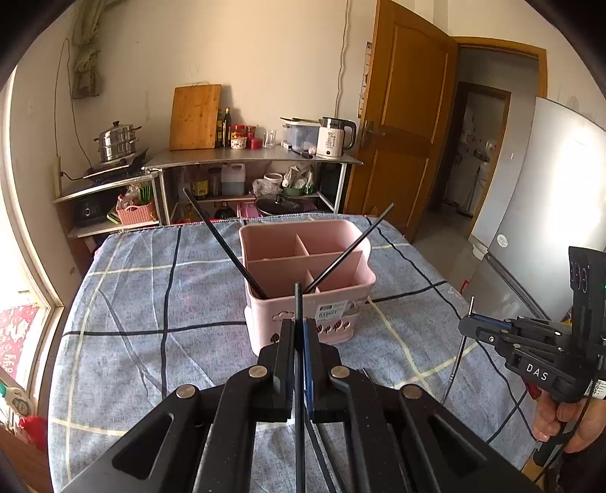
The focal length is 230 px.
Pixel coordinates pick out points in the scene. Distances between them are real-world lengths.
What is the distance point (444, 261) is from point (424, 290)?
1881 mm

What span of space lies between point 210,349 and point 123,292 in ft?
0.690

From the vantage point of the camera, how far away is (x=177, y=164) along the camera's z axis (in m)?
0.958

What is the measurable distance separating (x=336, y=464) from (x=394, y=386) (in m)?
0.131

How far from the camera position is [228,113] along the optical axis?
3.949 feet

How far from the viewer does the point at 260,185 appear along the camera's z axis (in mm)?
1483

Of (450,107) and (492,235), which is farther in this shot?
(492,235)

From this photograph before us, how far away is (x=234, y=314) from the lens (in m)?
0.335

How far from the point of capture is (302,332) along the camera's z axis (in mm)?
123

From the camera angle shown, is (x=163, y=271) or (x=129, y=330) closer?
(x=129, y=330)

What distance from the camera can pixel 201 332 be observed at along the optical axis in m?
0.298

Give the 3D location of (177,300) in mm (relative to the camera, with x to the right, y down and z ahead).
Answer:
(-196, 57, 334)

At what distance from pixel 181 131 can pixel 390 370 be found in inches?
62.51

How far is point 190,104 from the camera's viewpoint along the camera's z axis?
42.66 inches

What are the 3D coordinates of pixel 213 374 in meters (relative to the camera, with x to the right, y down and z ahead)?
(-0.107, 0.134, 0.252)

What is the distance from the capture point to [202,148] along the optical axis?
4.112ft

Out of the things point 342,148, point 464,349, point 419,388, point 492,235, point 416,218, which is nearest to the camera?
point 419,388

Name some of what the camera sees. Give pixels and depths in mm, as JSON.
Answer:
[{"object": "black chopstick", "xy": [299, 303], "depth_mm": 137}]
